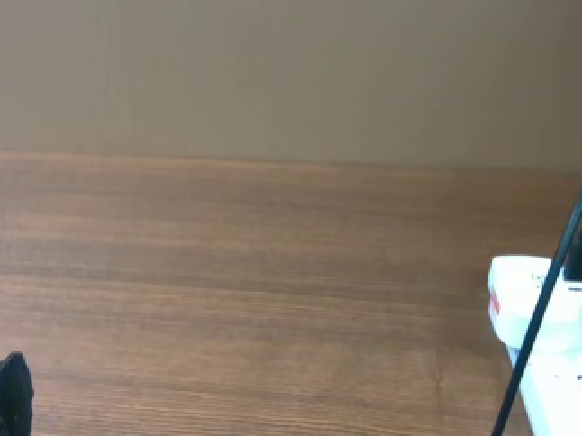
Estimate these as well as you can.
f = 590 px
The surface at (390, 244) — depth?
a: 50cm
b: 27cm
a

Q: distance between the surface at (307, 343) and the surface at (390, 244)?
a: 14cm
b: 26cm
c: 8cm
a

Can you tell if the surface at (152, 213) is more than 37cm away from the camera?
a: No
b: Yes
b

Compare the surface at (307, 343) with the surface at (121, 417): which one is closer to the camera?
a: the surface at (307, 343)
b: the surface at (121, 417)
b

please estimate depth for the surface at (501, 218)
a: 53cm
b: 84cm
a

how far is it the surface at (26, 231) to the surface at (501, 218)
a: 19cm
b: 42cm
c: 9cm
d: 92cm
b

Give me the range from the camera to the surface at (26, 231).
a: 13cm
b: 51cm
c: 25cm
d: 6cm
b

